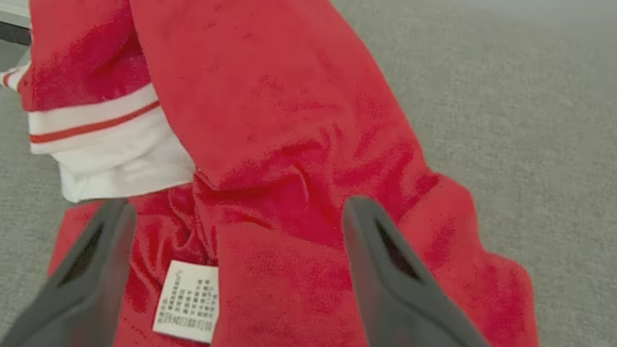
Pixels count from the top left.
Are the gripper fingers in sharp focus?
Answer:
No, the gripper fingers look blurry compared with the fabric behind them.
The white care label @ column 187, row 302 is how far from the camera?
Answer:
About 0.162 metres.
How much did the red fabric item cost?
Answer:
Can't tell from the photo.
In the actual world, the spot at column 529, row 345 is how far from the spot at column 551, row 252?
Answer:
About 0.057 metres.
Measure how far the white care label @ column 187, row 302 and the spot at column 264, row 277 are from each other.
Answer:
About 0.028 metres.
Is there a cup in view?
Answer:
No, there's no cup.
